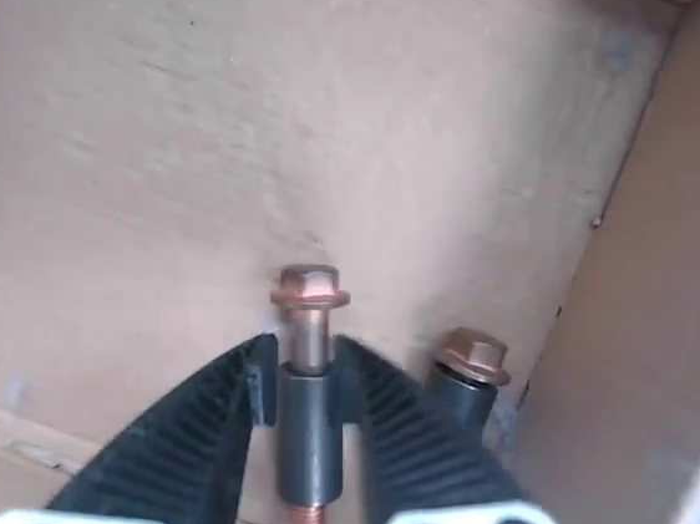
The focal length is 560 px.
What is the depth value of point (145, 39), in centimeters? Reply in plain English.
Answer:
From the viewpoint of this photo, point (145, 39) is 15.1cm away.
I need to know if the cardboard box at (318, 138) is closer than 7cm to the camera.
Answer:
No.
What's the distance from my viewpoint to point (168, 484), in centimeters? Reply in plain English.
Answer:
Point (168, 484) appears at a camera distance of 8.5cm.
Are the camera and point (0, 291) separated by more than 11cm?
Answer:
Yes.
